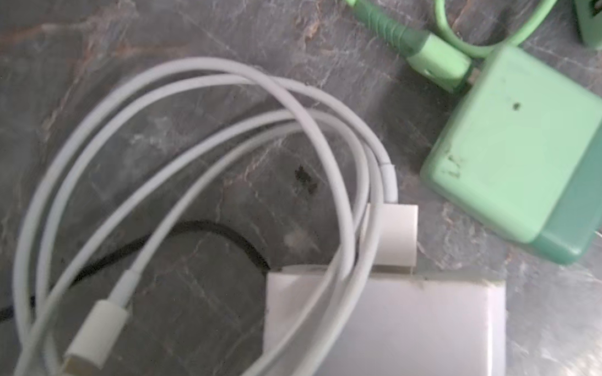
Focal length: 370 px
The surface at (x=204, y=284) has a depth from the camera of 12.0 cm.
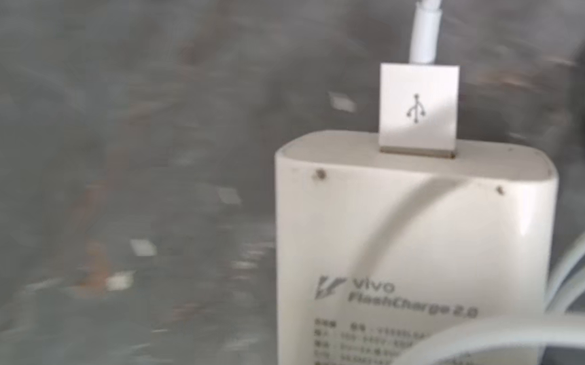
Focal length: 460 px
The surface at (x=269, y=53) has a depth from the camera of 11.2 cm.
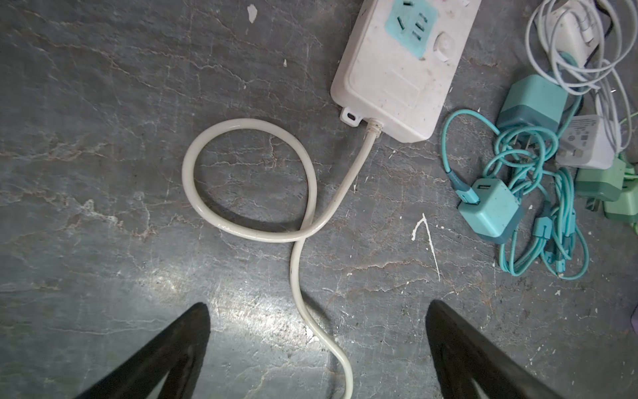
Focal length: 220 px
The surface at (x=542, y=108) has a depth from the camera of 20.6 cm.
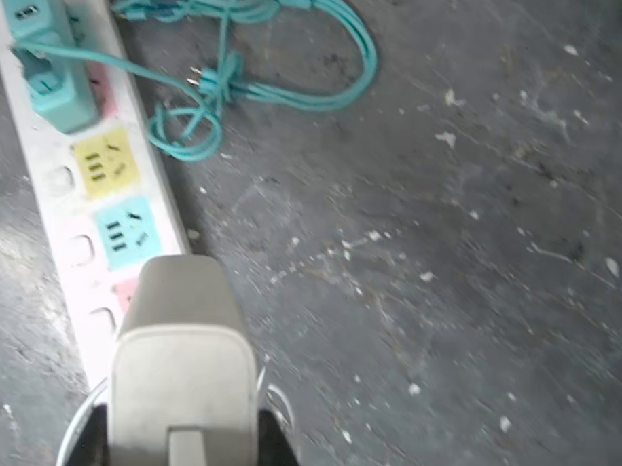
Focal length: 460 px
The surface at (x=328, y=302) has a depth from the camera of 30.0 cm.
